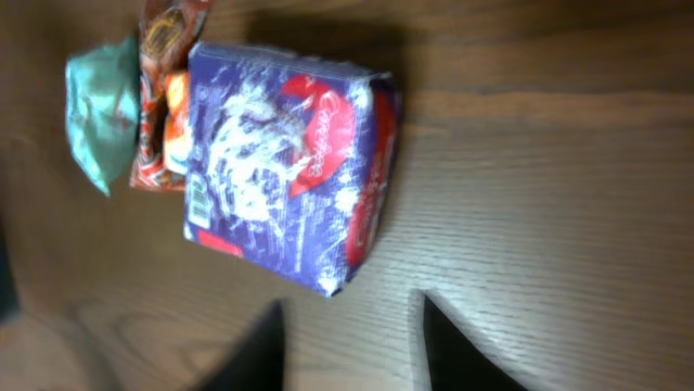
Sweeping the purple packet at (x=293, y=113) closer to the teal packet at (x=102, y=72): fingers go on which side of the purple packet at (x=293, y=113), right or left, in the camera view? Right.
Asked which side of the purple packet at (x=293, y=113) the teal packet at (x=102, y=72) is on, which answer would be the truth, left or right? Left.
